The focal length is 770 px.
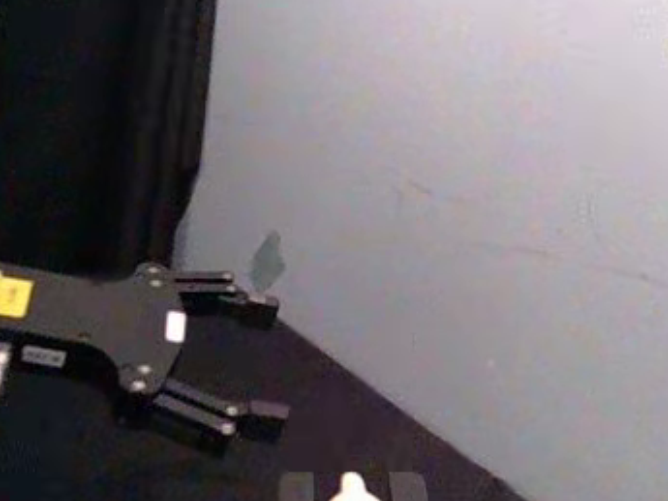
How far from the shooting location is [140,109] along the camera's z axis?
935mm

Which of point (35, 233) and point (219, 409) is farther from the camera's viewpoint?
point (35, 233)

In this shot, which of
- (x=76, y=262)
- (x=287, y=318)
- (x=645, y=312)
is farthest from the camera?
(x=76, y=262)

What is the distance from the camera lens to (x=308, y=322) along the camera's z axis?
0.769 m

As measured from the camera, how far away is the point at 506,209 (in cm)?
56.1

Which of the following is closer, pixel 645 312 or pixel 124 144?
pixel 645 312

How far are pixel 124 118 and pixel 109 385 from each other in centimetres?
68.3

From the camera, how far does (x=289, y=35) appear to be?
80.5cm

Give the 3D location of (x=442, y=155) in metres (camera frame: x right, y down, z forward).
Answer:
(0.087, -0.076, 0.615)

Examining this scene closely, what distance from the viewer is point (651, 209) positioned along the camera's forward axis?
468 mm

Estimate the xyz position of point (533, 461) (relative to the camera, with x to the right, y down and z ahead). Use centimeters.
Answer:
(13.9, 14.8, 53.5)

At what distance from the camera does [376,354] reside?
680 millimetres

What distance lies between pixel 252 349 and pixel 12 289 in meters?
0.389

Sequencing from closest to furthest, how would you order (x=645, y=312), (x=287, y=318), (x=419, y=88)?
(x=645, y=312) < (x=419, y=88) < (x=287, y=318)

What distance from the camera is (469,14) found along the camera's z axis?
1.948 ft

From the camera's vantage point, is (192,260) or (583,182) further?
(192,260)

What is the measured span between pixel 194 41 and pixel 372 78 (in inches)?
13.42

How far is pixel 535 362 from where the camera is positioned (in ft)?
1.763

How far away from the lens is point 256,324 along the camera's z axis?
0.400 m

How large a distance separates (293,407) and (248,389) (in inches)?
1.71

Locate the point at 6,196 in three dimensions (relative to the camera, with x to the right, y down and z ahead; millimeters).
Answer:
(-396, -66, 910)

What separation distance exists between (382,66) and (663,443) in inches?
15.29

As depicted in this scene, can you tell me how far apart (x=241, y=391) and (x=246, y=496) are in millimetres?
153
